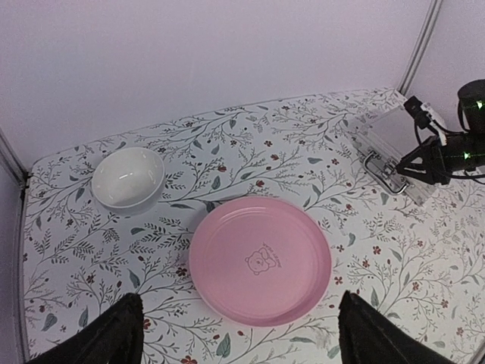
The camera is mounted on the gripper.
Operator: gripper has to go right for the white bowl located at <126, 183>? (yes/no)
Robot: no
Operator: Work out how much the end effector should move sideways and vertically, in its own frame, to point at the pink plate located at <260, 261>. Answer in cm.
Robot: right by 2.7 centimeters, then down by 16.9 centimeters
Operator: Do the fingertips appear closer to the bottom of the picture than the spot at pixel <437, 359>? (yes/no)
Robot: no
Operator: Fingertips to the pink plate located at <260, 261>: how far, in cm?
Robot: 26.8 centimeters
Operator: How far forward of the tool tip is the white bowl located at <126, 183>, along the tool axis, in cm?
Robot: 29.2 centimeters
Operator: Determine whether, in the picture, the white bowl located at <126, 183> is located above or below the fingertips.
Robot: above
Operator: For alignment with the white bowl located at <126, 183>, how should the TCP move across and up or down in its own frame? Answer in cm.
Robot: left by 18.7 centimeters, then down by 9.1 centimeters
